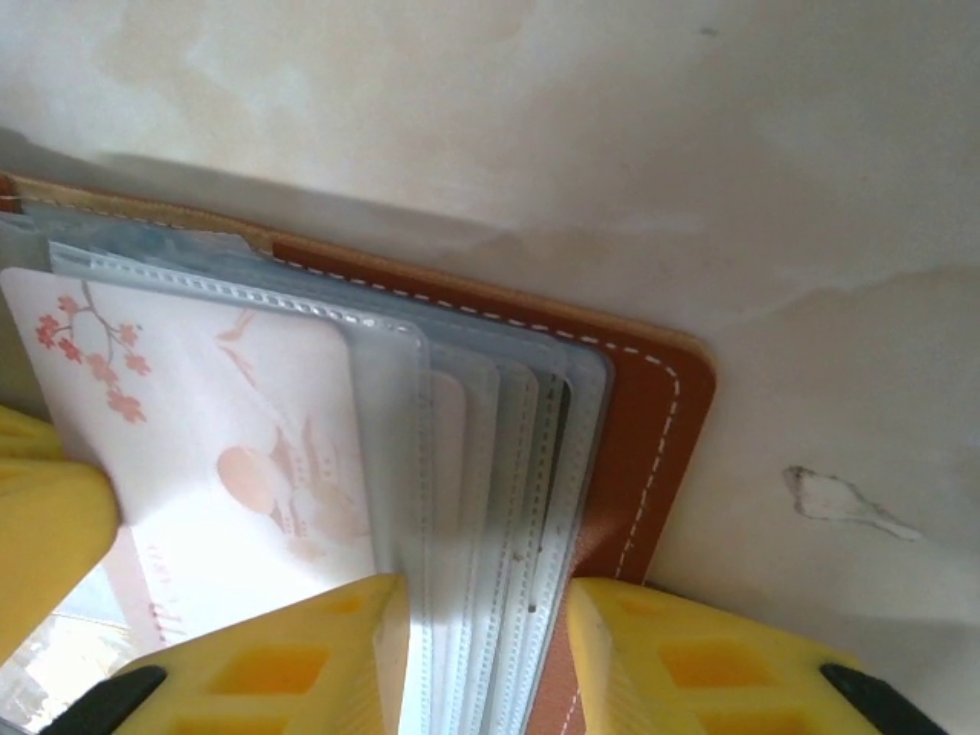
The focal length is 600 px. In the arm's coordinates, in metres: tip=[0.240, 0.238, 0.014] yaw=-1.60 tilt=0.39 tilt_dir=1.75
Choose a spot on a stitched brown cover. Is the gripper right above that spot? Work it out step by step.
Stitched brown cover: pixel (665, 375)
Where the gripper would land: (494, 601)
Offset right in the image ≈ 0.020 m
Offset up in the image ≈ 0.043 m
Image right, in the arm's axes = (cos(yaw), sin(yaw)) = (cos(-1.60), sin(-1.60)) = (-0.029, -1.000)
Image up, in the arm's axes = (-sin(yaw), cos(yaw)) = (1.000, -0.029)
Move = offset right × image right + offset up × image up = 0.020 × (-0.029, -1.000) + 0.043 × (1.000, -0.029) = (0.042, -0.021) m
New position = tip + move = (0.240, 0.238) + (0.042, -0.021) = (0.282, 0.217) m
Distance to move = √(0.042² + (-0.021)²) = 0.047 m
Lined up (within 0.02 m)? 0.047 ≥ 0.02, so no
